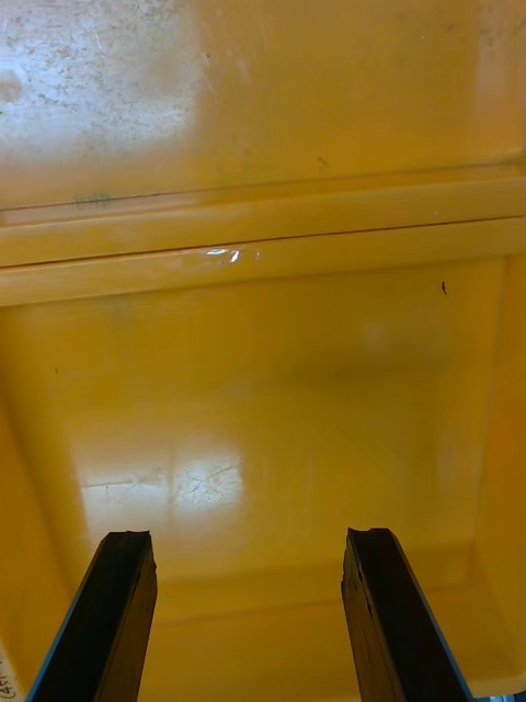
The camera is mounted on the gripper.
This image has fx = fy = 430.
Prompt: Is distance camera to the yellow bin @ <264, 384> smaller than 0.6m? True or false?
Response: True

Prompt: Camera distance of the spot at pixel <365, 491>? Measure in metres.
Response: Approximately 0.295m

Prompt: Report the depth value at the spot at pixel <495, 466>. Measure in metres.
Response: Approximately 0.280m

